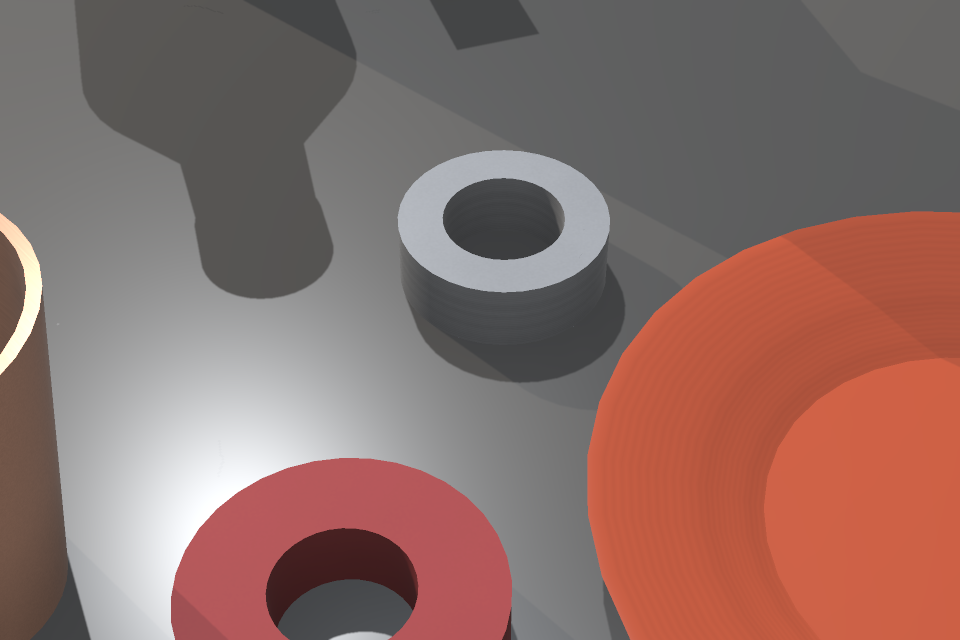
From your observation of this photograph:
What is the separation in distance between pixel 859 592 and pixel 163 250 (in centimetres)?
20.6

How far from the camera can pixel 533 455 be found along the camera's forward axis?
384 millimetres

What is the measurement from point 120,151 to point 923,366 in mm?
234

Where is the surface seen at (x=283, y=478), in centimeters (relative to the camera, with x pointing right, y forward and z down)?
(-4.4, 35.5, 3.5)

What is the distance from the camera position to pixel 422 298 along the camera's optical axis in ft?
1.350

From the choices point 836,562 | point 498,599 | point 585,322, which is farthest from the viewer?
point 585,322

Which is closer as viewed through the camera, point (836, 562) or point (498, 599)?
point (498, 599)

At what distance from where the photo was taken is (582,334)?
0.413m

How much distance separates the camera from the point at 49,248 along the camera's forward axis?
1.429 feet

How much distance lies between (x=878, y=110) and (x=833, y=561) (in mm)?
173

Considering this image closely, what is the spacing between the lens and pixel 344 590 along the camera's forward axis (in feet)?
1.170

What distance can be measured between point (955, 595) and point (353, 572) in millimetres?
133

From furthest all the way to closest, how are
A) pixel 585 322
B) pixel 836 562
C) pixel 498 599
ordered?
pixel 585 322 > pixel 836 562 > pixel 498 599

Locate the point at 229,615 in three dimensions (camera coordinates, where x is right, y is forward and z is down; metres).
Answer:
(-0.052, 0.329, 0.061)

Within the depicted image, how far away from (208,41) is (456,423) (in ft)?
0.584

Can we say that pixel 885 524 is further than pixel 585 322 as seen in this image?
No

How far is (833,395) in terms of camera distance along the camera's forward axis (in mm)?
392

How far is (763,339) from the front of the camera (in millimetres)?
396

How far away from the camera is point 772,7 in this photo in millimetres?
516

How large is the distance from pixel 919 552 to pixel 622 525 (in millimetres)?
69

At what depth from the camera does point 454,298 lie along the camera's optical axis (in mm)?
402

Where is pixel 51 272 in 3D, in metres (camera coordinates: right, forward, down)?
(-0.116, 0.429, -0.013)
